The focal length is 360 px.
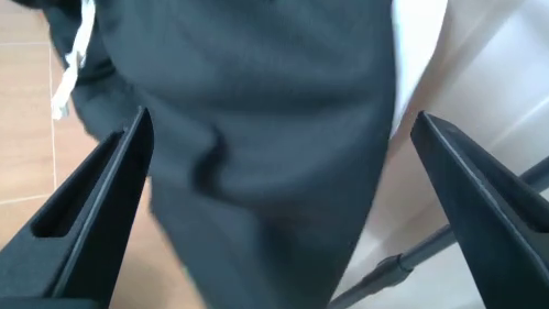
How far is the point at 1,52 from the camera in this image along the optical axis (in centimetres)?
136.7

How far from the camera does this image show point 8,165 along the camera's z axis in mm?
1129

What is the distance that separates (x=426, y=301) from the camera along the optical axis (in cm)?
86.9

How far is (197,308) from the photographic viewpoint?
1125mm

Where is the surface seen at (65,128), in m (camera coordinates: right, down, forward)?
(-0.769, -0.097, 1.266)

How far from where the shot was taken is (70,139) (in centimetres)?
125.3

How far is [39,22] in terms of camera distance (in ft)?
4.975

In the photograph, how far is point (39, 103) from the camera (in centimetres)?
129.1

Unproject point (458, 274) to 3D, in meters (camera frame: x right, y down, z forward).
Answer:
(0.387, 0.252, 0.772)

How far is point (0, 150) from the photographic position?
1150 millimetres

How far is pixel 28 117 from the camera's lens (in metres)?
1.248
